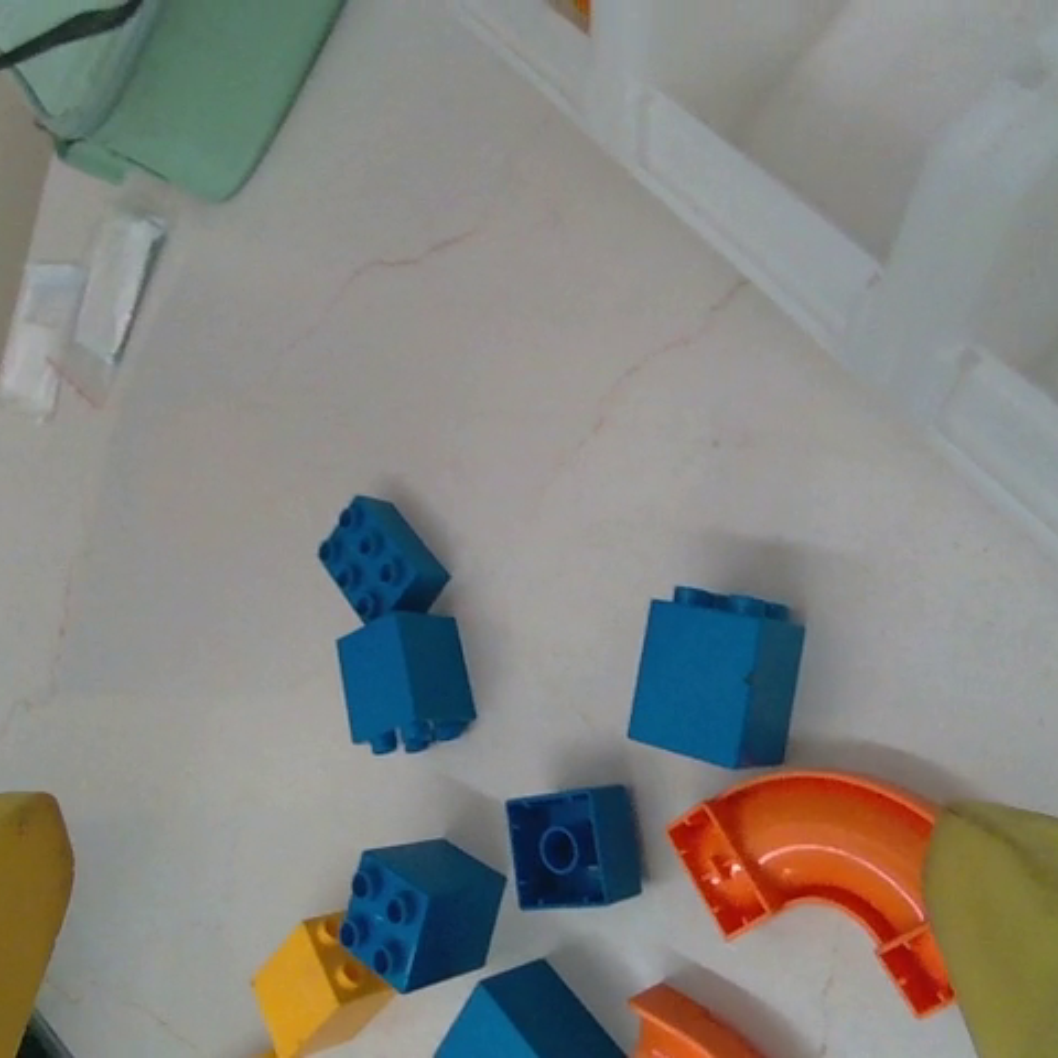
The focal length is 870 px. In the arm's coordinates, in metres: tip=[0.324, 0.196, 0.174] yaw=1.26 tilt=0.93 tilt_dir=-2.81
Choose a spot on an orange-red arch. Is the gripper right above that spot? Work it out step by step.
Orange-red arch: pixel (823, 849)
Spot straight below the gripper: (884, 780)
Offset right in the image: about -0.015 m
Offset up in the image: about -0.018 m
Image right, in the arm's axes = (cos(yaw), sin(yaw)) = (cos(1.26), sin(1.26)) = (0.306, 0.952)
Image up, in the arm's axes = (-sin(yaw), cos(yaw)) = (-0.952, 0.306)
Move = offset right * image right + offset up * image up = -0.015 * (0.306, 0.952) + (-0.018) * (-0.952, 0.306) = (0.013, -0.020) m
Goal = tip + move = (0.324, 0.196) + (0.013, -0.020) = (0.337, 0.176) m
Distance to move = sqrt(0.013^2 + (-0.020)^2) = 0.024 m
Lined up (within 0.02 m)? 0.024 >= 0.02, so no
